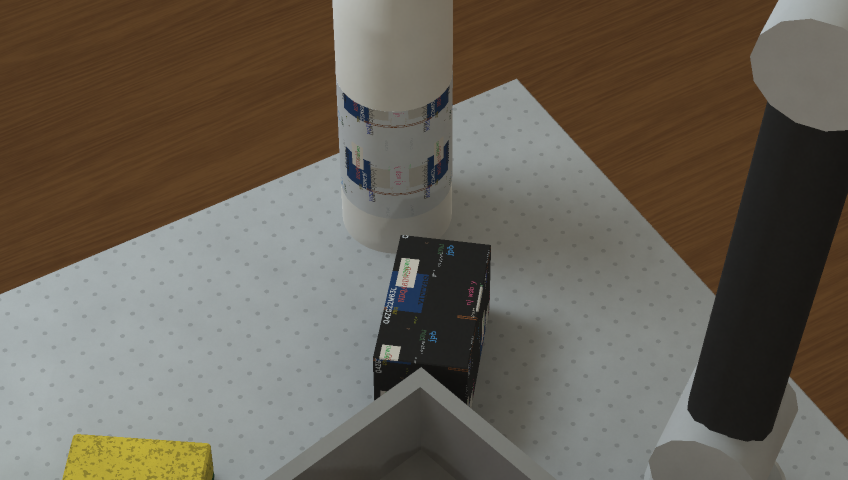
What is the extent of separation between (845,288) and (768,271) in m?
1.28

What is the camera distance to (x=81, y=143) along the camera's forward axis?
8.996 ft

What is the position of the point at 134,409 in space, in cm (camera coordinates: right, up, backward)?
(-21.5, -12.6, -163.4)

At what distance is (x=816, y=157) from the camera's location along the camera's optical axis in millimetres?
1246

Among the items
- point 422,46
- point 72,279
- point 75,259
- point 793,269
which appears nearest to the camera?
point 793,269

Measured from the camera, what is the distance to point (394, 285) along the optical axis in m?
1.62

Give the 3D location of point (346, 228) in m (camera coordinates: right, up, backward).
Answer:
(-0.062, 0.009, -1.757)

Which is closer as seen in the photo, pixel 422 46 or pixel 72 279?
pixel 422 46

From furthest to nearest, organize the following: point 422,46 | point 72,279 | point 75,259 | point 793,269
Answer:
point 75,259 > point 72,279 > point 422,46 > point 793,269

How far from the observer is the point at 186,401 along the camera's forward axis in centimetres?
163.9

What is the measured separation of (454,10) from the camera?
114.51 inches

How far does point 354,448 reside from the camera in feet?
5.03

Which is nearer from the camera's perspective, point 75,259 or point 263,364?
point 263,364

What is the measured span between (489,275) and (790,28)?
531 millimetres

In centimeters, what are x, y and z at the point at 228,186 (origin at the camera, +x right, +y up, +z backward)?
(-23.9, 6.5, -269.0)

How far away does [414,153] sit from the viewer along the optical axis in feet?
5.45

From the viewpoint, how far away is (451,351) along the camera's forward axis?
1574 millimetres

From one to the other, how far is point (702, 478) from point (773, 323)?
15.8cm

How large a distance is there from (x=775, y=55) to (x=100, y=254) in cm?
71.8

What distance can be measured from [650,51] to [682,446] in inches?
57.12

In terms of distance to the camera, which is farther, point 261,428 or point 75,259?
point 75,259

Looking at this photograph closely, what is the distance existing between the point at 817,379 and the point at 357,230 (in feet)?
2.97

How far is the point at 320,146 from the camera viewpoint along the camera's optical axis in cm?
273.6
